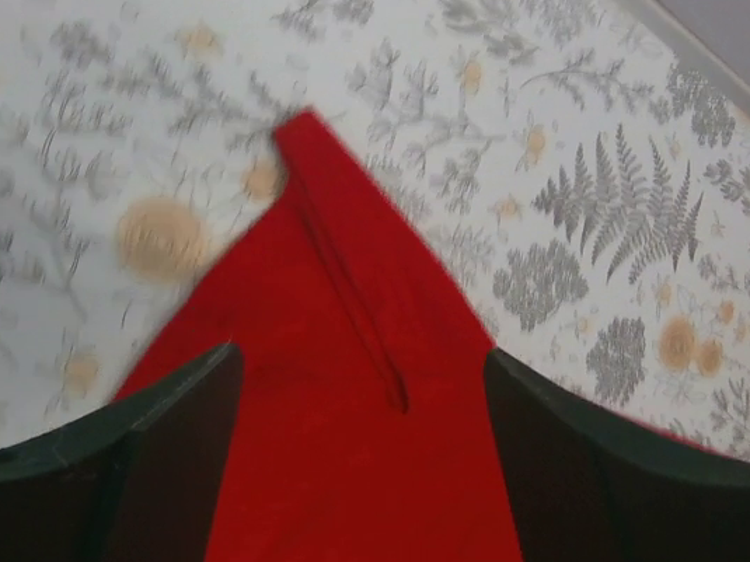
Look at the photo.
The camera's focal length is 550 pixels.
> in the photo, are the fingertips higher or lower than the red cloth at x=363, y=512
Higher
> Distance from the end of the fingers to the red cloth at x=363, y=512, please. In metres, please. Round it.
Roughly 0.18m
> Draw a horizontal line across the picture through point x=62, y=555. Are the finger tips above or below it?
Above
